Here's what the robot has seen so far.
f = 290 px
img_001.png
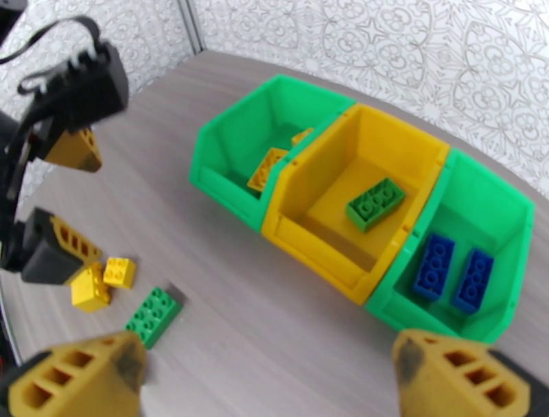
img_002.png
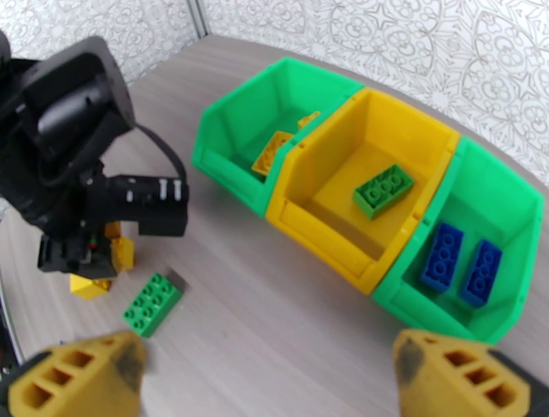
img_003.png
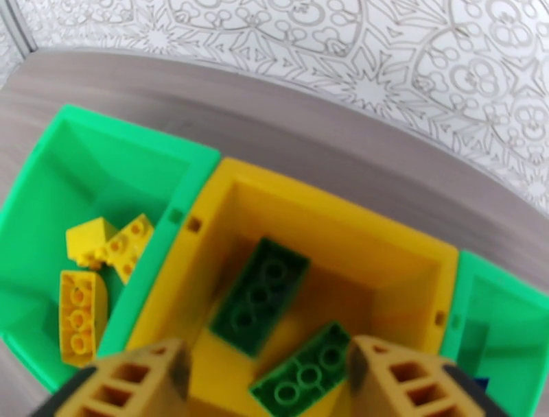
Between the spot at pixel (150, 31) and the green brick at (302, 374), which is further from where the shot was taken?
the spot at pixel (150, 31)
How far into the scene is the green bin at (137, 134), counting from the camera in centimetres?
12.9 centimetres
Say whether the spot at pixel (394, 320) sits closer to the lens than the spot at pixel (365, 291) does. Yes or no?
yes
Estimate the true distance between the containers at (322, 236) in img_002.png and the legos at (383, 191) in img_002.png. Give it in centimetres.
9.5 centimetres
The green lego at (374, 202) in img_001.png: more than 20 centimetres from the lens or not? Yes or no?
yes
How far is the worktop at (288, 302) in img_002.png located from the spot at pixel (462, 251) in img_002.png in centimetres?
19.1 centimetres
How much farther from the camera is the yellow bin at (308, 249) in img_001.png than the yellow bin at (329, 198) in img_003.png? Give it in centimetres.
13.4 centimetres
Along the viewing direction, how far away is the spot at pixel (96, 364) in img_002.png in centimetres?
6.1 centimetres
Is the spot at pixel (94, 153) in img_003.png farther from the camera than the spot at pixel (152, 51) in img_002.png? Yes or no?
no
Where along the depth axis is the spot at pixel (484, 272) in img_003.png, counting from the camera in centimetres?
10.9 centimetres
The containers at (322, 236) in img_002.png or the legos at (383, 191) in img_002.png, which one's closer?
the containers
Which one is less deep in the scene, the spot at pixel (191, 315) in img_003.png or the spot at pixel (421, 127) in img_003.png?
the spot at pixel (191, 315) in img_003.png
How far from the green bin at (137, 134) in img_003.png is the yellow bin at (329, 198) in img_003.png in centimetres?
9.8 centimetres
